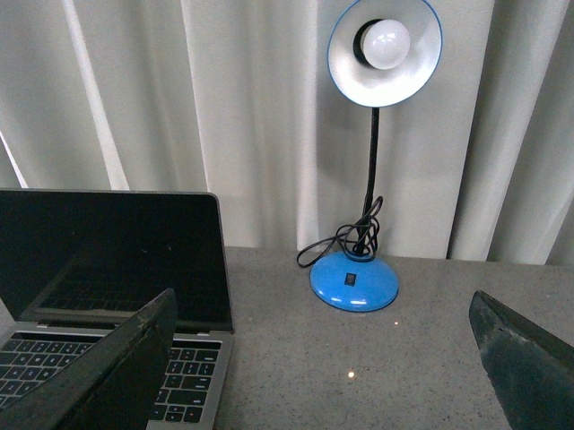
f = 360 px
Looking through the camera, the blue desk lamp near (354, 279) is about 53.8 centimeters away.
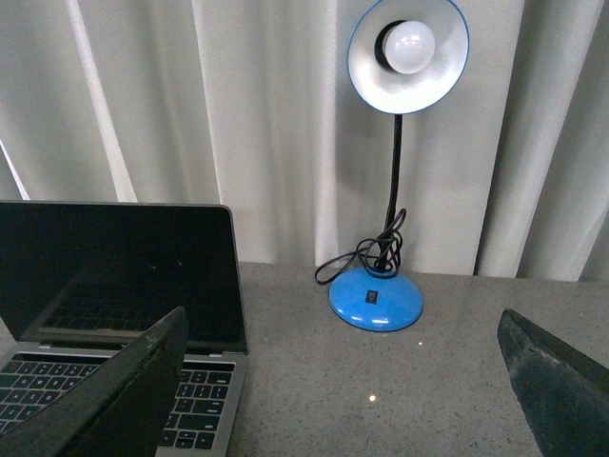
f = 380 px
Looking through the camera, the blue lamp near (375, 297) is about 53.6 centimeters away.
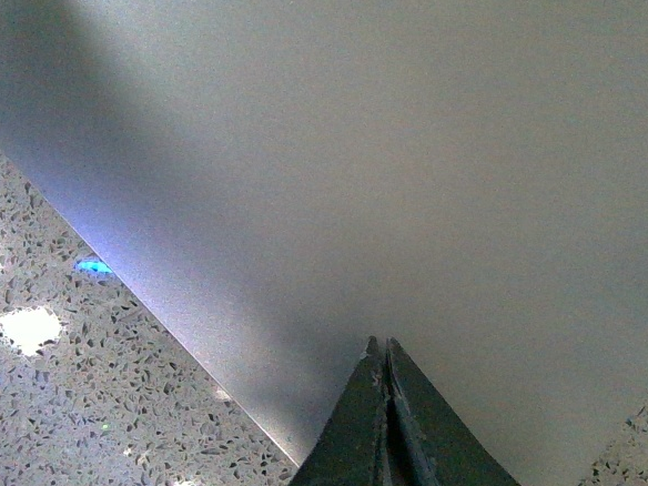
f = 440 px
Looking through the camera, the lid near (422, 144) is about 12.2 centimeters away.
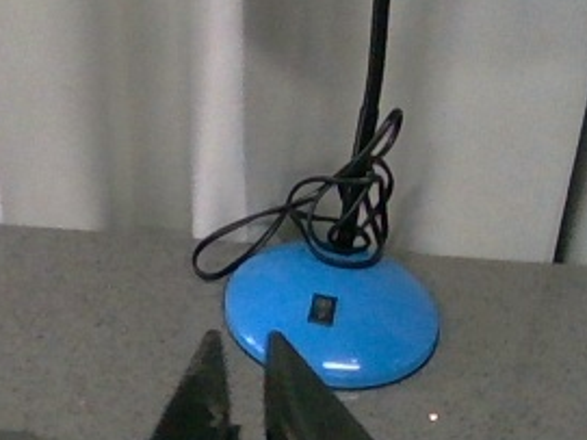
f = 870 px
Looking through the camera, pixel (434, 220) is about 65.7 centimeters away.
